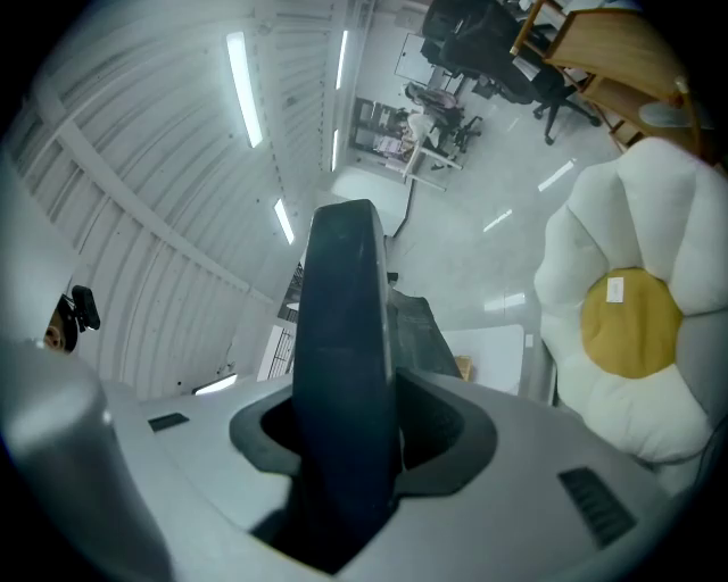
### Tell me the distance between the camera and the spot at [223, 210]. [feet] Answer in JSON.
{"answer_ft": 5.9}

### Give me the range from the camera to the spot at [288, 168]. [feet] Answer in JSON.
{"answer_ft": 9.3}

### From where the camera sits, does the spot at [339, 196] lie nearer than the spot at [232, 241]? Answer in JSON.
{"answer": false}

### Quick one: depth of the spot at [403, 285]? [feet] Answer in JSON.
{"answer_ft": 11.2}

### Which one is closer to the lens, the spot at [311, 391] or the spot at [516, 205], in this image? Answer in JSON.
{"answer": "spot at [311, 391]"}

